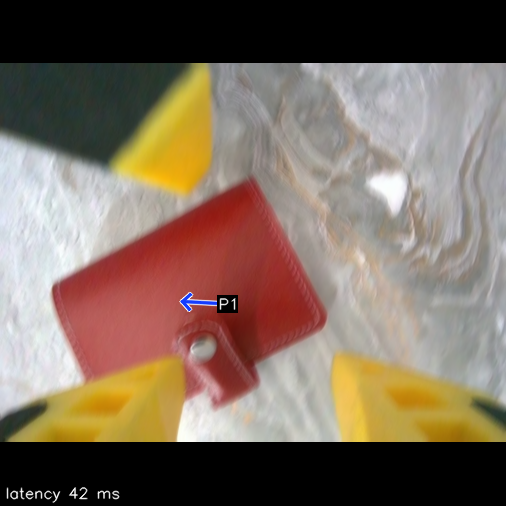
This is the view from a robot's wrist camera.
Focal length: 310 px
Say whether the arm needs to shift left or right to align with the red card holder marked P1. left
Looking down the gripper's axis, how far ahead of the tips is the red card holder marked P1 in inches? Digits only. 1.6
